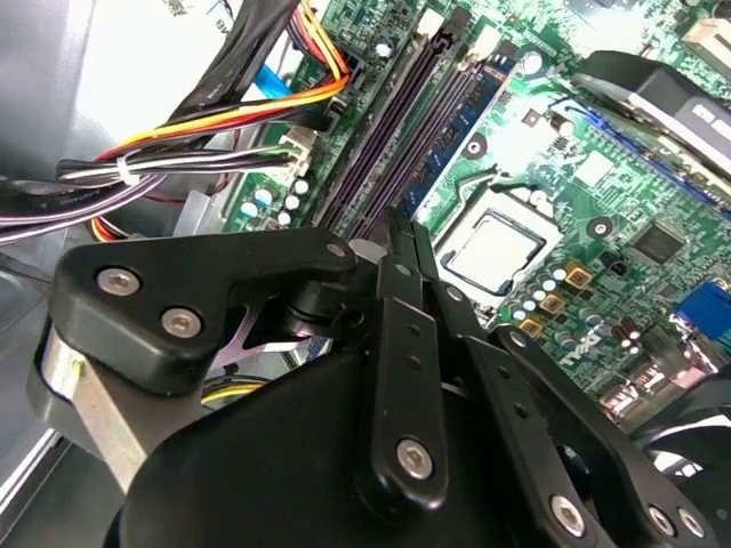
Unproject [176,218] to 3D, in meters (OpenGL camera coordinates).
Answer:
(-0.097, 0.027, -0.234)

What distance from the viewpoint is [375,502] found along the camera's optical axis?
2.41 inches

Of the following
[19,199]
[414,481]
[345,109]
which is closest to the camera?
[414,481]

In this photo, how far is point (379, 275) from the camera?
11.8cm

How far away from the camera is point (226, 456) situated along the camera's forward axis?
6.0 cm

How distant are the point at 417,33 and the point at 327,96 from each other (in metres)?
0.04

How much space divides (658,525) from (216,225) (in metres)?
0.21

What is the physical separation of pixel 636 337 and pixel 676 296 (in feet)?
0.10

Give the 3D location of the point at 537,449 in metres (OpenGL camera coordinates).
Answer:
(0.030, -0.031, -0.077)

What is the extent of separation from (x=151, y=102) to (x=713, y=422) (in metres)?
0.29

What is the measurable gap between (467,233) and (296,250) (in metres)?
0.12

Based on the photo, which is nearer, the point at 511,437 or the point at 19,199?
the point at 511,437

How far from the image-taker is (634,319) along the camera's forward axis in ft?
0.79

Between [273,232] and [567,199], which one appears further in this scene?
[567,199]

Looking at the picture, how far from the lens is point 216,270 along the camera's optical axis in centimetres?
9.0

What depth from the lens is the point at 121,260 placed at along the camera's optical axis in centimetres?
7.9

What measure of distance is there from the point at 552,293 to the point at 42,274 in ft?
0.74

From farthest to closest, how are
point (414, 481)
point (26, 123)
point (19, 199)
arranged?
point (26, 123)
point (19, 199)
point (414, 481)

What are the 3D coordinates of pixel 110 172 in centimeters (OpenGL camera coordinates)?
(-8.3, 3.2, -14.7)

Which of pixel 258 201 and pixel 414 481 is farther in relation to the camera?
pixel 258 201

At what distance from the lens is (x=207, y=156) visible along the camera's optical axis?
153 mm

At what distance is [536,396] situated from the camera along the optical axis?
0.366 ft

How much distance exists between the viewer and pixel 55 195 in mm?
150
